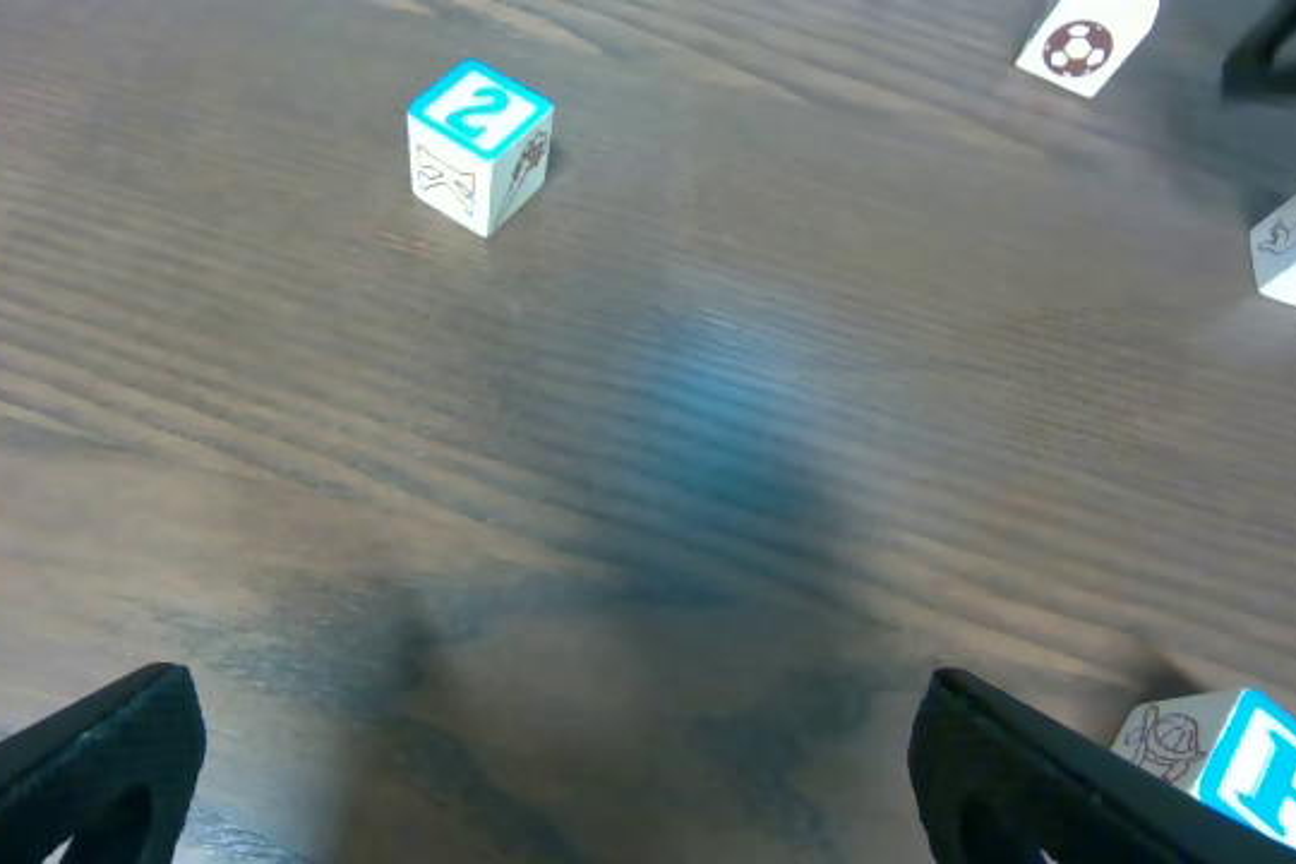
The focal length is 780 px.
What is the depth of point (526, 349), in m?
0.213
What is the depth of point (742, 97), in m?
0.268
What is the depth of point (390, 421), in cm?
19.9
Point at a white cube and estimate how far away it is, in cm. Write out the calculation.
Position in the image: (478, 121)
Edges: (411, 106), (541, 184)
Size in the image = sqrt((541 - 411)^2 + (184 - 106)^2) = 152 px
Real size ≈ 4.3 cm
Distance from the camera = focal length * real size / size in the image = 780 * 4.3 / 152 = 22.1 cm
